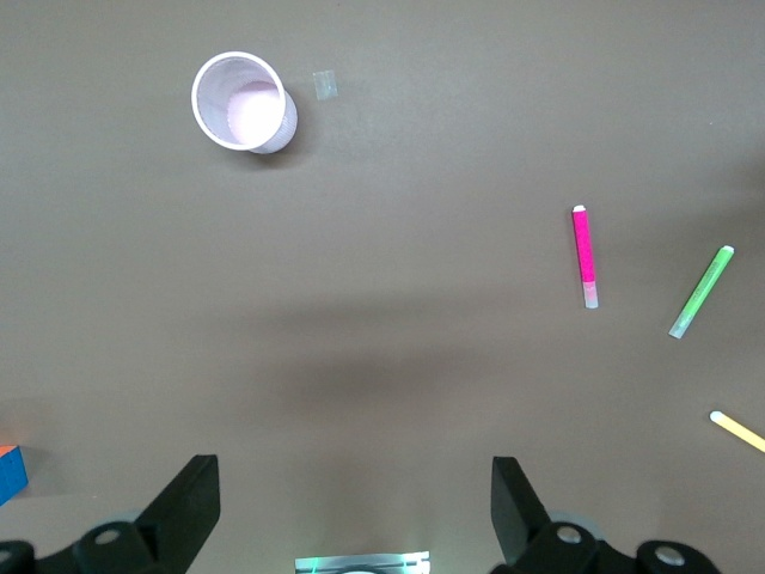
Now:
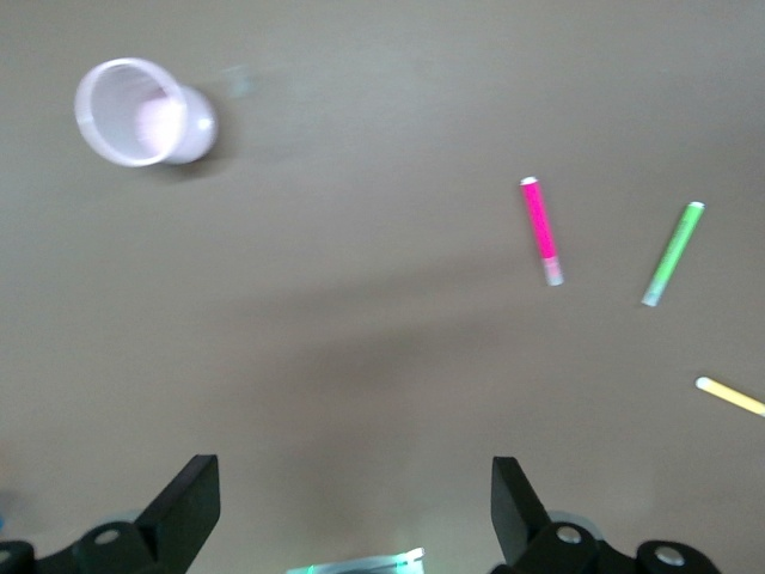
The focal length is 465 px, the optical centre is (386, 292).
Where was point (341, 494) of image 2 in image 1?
[362, 487]
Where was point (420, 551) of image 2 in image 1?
[427, 554]
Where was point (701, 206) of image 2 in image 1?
[731, 250]
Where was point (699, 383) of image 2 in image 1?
[713, 416]
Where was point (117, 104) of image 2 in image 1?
[218, 92]
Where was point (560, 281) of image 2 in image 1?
[595, 305]
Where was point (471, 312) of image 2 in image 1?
[510, 325]
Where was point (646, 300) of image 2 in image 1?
[672, 332]
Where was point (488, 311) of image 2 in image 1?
[526, 325]
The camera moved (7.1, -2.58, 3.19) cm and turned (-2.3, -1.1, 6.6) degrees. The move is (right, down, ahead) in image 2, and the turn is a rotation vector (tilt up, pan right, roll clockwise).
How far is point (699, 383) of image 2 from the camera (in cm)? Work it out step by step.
In image 1: (713, 416)
Lens distortion: small
With the camera's turn undone = (713, 416) rotated by (2.3, 1.1, -6.6) degrees = (735, 359)
Parallax in x = 735 − 699 = 36 px
Pixels from centre = 735 − 386 = 349 px
Depth = (focal length × move right − pixels from centre × move ahead) / parallax = (465 × 7.1 − 349 × 3.19) / 36 = (3301.5 − 1113.31) / 36 = 2188.19 / 36 = 60.8 cm
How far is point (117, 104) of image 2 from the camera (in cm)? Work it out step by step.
In image 1: (218, 92)
Lens distortion: small
With the camera's turn undone = (218, 92) rotated by (2.3, 1.1, -6.6) degrees = (202, 92)
Parallax in x = 202 − 117 = 85 px
Pixels from centre = 202 − 386 = -184 px
Depth = (focal length × move right − pixels from centre × move ahead) / parallax = (465 × 7.1 − (-184) × 3.19) / 85 = (3301.5 − (-586.96)) / 85 = 3888.46 / 85 = 45.7 cm
